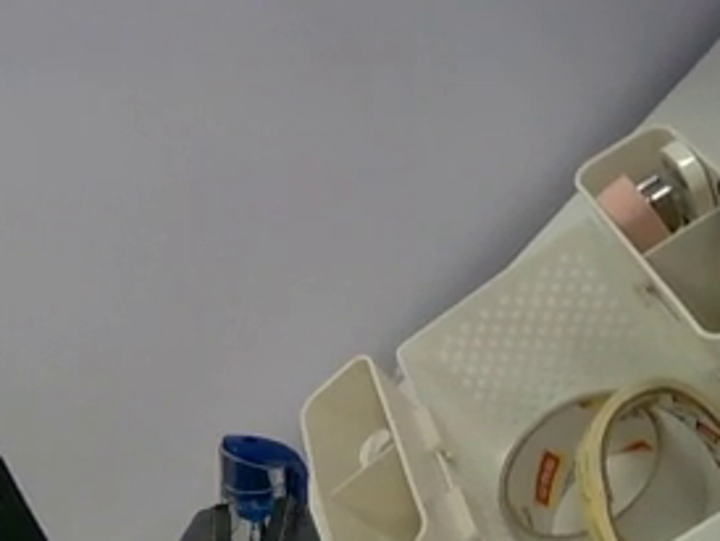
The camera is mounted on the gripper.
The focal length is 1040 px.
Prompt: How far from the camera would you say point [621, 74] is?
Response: Point [621, 74] has a depth from the camera of 740 mm.

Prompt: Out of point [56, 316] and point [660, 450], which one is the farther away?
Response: When point [56, 316] and point [660, 450] are compared by camera distance, the farther is point [56, 316].

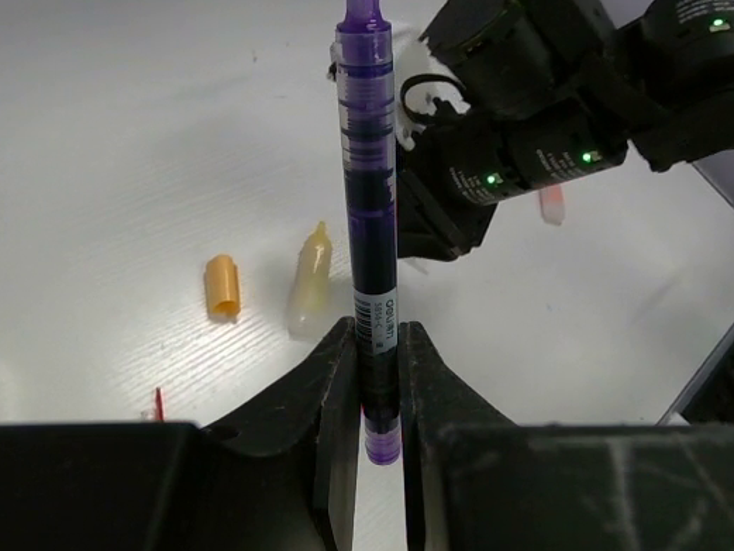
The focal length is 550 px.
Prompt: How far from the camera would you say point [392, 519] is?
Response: Point [392, 519] has a depth from the camera of 381 mm.

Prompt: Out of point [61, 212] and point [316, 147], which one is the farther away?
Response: When point [61, 212] and point [316, 147] are compared by camera distance, the farther is point [316, 147].

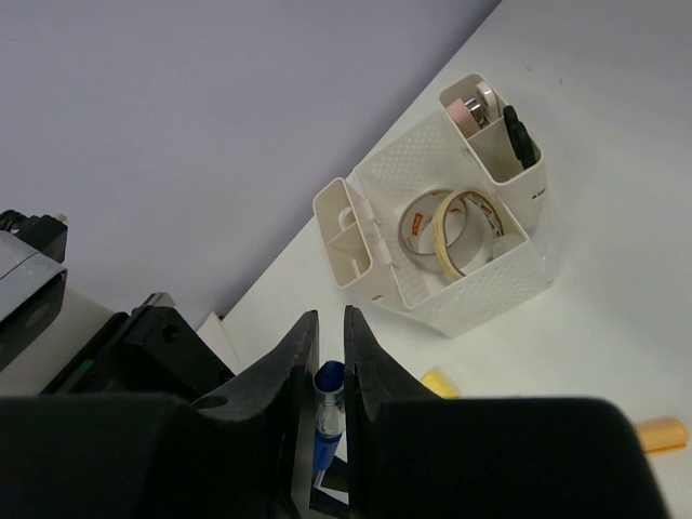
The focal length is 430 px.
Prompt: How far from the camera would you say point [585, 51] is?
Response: Point [585, 51] has a depth from the camera of 501 mm.

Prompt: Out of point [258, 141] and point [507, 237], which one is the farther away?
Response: When point [258, 141] and point [507, 237] are compared by camera distance, the farther is point [258, 141].

